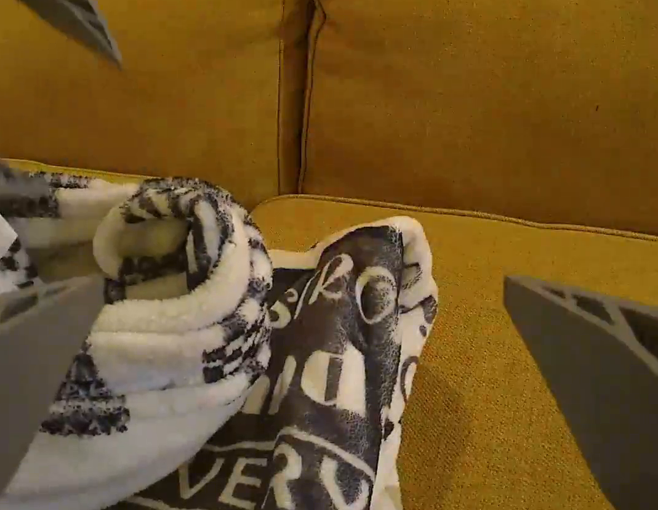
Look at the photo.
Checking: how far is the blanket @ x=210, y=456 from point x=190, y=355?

80 mm.

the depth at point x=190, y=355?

268 mm.

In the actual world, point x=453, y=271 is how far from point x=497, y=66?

213 mm.

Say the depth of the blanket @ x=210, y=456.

321 mm.

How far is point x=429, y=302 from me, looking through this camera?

385 mm.

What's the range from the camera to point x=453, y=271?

527 mm.

